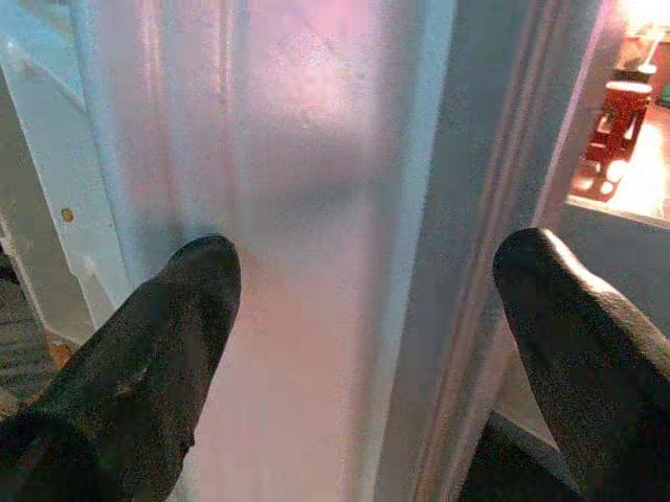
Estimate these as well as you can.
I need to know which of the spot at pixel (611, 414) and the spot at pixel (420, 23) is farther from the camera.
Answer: spot at pixel (420, 23)
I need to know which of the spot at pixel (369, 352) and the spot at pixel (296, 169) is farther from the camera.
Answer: spot at pixel (369, 352)
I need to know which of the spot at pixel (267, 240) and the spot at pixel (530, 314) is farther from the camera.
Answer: spot at pixel (267, 240)
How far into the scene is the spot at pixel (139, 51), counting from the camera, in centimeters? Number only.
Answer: 9.0
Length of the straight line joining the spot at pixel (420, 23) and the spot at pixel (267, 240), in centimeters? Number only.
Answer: 6.4
